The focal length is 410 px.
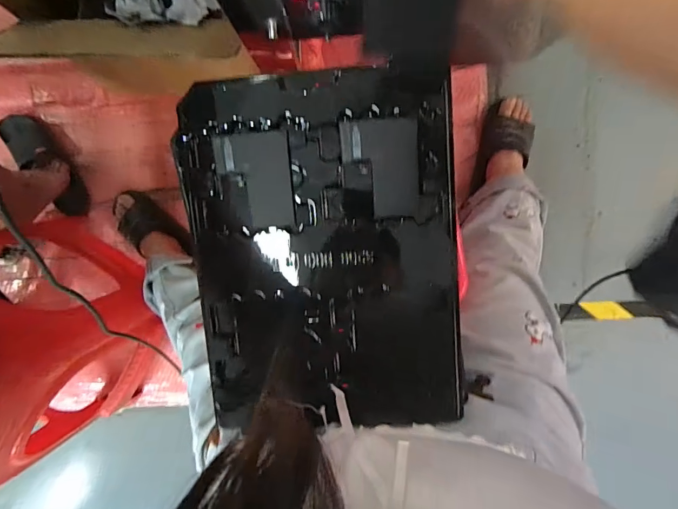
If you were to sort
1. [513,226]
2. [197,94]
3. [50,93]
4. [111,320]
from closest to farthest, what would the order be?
[197,94], [513,226], [111,320], [50,93]

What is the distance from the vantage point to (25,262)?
100.0 centimetres

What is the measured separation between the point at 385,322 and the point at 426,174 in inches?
4.96

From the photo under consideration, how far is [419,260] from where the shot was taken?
337 millimetres

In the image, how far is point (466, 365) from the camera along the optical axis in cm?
45.7

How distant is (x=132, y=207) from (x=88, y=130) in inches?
8.63

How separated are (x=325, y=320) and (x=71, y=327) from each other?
537 mm

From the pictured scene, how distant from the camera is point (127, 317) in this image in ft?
2.599

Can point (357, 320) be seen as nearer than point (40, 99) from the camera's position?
Yes

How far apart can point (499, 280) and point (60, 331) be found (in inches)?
26.59

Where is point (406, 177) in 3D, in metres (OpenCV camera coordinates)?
(0.054, -0.062, 0.327)

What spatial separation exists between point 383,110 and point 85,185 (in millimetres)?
916

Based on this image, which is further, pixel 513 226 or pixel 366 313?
pixel 513 226

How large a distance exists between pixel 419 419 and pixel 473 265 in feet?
0.929

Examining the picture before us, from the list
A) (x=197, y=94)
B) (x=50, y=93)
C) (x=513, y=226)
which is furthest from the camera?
(x=50, y=93)

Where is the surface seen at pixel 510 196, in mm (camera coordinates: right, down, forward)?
(305, -104, 734)

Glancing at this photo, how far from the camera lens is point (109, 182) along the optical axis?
38.69 inches

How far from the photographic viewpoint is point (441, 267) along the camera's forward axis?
335 millimetres

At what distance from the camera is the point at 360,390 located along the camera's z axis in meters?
0.348

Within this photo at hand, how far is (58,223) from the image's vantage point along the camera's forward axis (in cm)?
86.2

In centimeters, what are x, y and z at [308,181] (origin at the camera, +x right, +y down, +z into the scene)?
(-2.5, -5.9, 32.9)

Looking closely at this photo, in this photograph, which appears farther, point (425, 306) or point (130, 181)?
point (130, 181)

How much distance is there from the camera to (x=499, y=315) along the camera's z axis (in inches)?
20.43
